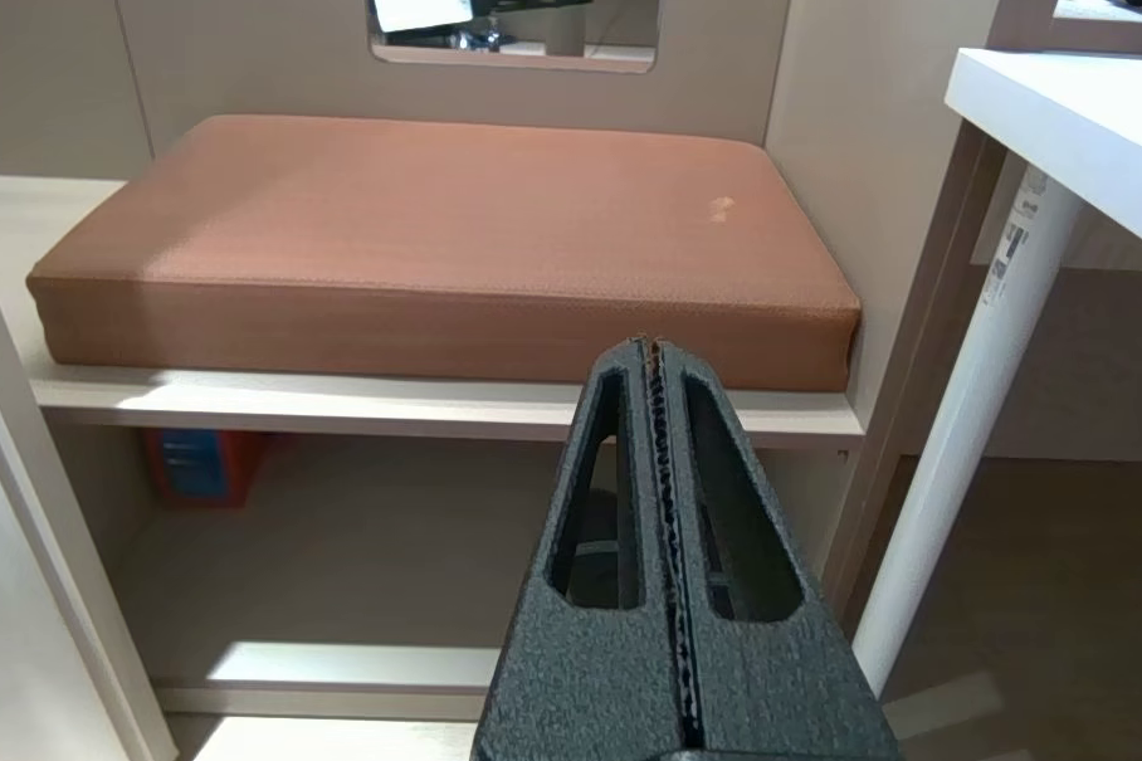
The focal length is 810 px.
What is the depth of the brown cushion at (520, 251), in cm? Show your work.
Actual size ≈ 67.2 cm
Edge pixels: (67, 236), (834, 263)
Size in the image = √((834 - 67)² + (263 - 236)²) = 767 px
Distance = focal length · actual size / size in the image = 810 · 67.2 / 767 = 71.0 cm
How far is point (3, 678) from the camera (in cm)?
69.6
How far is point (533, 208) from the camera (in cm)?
79.1
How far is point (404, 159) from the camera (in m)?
0.89
